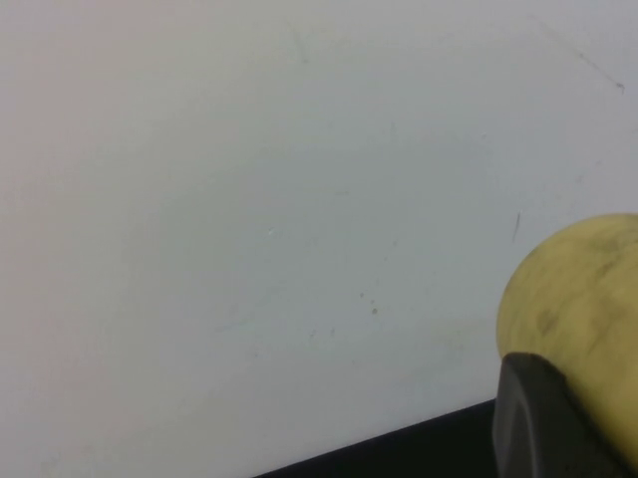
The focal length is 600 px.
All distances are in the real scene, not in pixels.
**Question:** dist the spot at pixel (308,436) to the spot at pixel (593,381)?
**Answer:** around 51.4 centimeters

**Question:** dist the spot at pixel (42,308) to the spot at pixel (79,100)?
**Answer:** around 15.9 centimeters

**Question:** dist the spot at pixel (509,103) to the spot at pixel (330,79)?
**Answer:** around 16.1 centimeters

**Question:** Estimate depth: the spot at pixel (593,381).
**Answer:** around 9.7 centimeters

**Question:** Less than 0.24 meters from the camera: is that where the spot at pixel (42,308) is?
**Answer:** no

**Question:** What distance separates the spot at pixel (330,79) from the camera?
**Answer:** around 45.6 centimeters

